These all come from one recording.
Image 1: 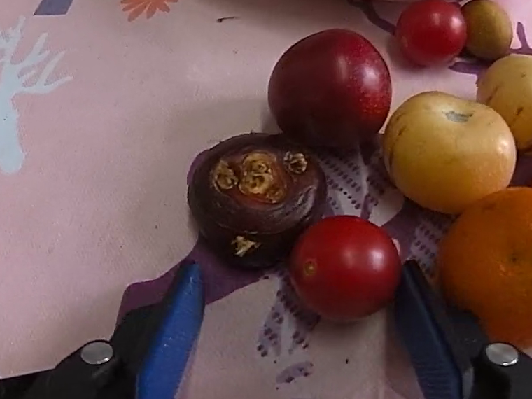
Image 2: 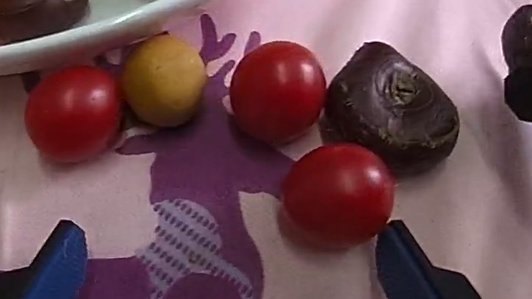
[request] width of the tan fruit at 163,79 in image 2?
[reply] 2.8 centimetres.
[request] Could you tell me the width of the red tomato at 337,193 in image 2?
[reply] 3.1 centimetres.
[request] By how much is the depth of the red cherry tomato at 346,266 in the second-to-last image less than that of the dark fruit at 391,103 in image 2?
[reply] 2.6 centimetres.
